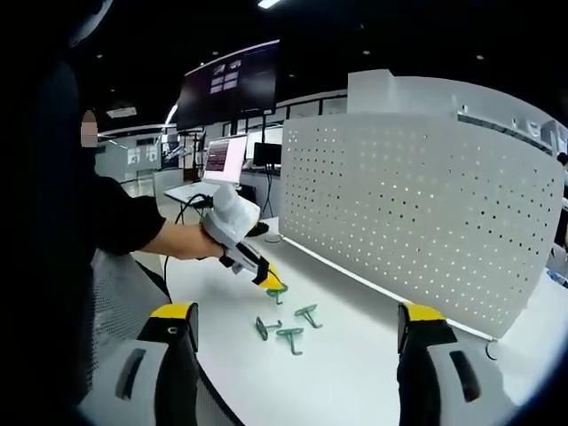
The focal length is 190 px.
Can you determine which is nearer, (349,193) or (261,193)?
(349,193)

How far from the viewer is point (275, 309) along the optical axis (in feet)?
1.05

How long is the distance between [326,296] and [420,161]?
319 millimetres

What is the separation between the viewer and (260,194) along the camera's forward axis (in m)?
2.71

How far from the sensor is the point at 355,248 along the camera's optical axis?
41.0cm

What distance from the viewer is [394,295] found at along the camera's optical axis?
346 mm

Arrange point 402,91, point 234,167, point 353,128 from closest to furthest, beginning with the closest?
point 353,128
point 234,167
point 402,91

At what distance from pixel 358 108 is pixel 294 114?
239.9 cm

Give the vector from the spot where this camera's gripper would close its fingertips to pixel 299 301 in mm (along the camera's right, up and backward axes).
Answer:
(0, -109, -217)

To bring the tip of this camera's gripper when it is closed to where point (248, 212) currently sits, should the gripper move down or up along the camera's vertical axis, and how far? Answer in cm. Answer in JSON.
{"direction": "up", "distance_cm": 6.2}

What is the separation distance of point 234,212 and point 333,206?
256 mm

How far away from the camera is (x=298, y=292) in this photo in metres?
0.37

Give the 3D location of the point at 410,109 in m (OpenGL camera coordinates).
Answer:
(1.668, 1.542, -1.977)

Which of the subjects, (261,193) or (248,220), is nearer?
(248,220)

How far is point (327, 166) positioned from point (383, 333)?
374 mm

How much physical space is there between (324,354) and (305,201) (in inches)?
14.73

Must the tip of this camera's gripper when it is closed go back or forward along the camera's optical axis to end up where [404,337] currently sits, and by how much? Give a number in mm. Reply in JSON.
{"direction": "back", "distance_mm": 58}

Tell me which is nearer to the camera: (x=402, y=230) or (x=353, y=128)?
(x=402, y=230)

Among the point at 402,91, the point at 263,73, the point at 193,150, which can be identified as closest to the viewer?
the point at 263,73

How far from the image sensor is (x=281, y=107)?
460.2cm

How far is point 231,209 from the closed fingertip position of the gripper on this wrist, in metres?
0.16

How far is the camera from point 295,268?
45.5 centimetres

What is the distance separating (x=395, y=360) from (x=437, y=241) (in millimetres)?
218

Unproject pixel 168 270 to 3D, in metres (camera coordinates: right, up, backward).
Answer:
(-0.313, -0.132, -0.381)

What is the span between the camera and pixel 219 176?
85.6 cm

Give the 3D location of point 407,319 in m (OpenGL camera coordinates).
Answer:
(0.061, -0.054, -0.076)

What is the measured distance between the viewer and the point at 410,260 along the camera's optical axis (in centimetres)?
31.1
